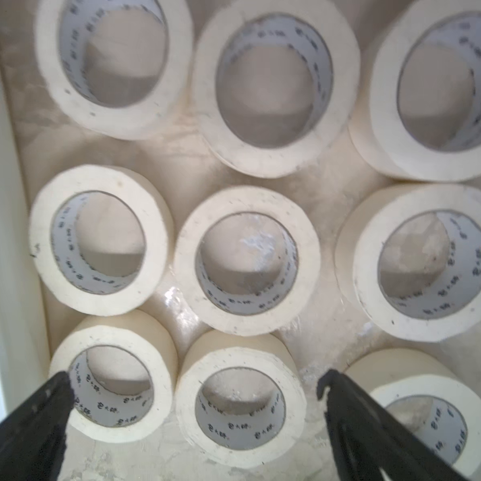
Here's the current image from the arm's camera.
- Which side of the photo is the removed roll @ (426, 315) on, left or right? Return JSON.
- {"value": "right"}
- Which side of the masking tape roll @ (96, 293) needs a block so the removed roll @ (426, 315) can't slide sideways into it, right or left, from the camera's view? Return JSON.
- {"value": "right"}
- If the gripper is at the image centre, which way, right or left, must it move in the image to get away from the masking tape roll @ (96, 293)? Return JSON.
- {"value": "right"}
